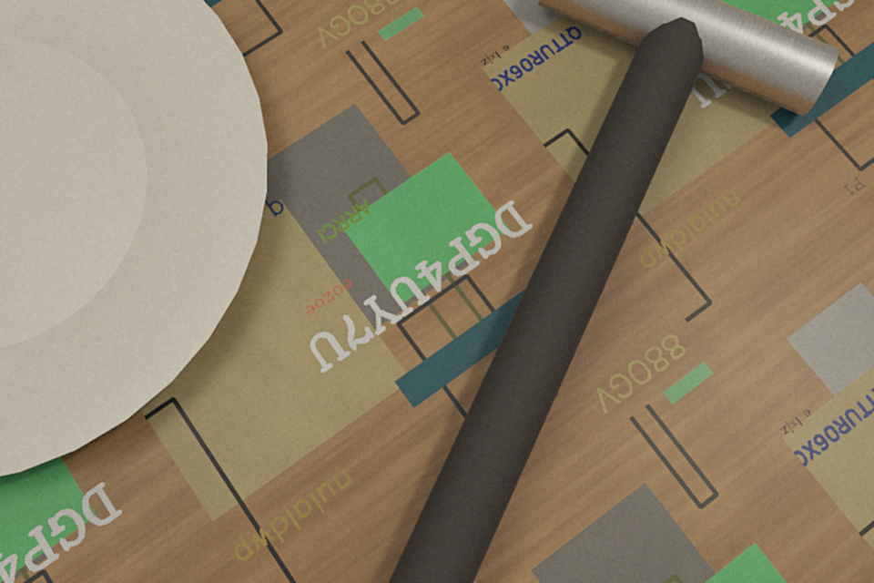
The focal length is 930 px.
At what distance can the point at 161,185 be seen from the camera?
1.133 feet

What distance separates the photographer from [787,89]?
34.3 cm

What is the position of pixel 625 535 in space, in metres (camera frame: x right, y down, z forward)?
(0.065, 0.084, 0.320)

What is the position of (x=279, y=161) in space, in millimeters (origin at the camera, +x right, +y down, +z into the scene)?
(-60, -49, 355)

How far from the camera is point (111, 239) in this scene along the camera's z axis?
0.342m

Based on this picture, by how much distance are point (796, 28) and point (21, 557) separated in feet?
1.146

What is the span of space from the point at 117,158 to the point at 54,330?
0.069m

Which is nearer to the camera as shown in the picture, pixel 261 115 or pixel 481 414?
pixel 481 414

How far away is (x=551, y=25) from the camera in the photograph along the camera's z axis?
371mm

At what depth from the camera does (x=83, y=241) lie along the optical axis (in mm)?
342

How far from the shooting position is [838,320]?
1.116 feet

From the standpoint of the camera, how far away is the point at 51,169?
0.349m

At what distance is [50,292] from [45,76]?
8.7 cm

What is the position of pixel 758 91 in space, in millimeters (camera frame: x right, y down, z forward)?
(121, -75, 350)

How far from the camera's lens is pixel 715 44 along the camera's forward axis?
0.343 meters

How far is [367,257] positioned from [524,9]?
120 mm

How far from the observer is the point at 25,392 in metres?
0.321

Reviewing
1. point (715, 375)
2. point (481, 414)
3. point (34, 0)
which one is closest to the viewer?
point (481, 414)

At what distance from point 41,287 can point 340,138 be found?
0.402ft

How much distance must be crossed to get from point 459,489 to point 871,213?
0.622 feet

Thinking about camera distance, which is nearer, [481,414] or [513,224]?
[481,414]

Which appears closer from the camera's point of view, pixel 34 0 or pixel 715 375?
pixel 715 375

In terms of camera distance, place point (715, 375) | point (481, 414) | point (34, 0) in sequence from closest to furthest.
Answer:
point (481, 414) → point (715, 375) → point (34, 0)
